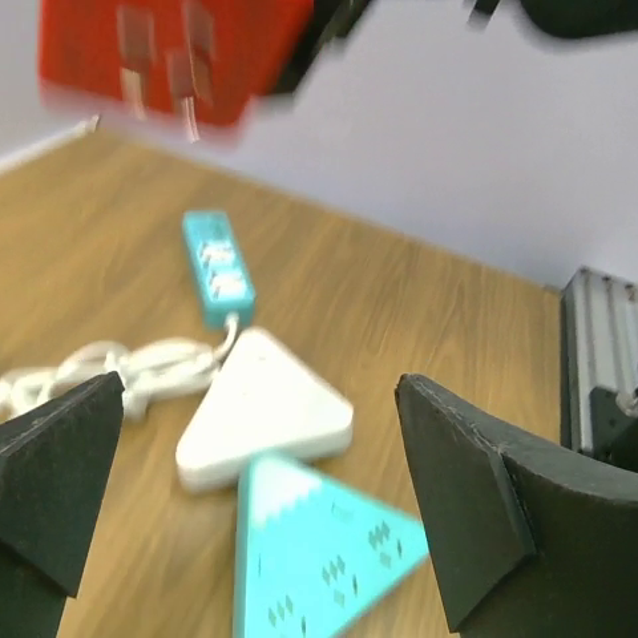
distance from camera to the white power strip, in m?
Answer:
0.406 m
